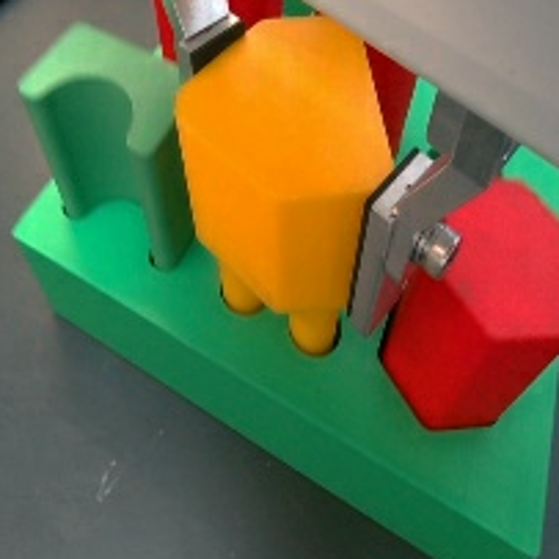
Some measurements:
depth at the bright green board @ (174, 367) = 19.1 cm
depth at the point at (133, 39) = 33.9 cm
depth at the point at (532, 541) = 14.5 cm
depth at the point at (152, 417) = 20.8 cm
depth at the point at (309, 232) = 12.4 cm
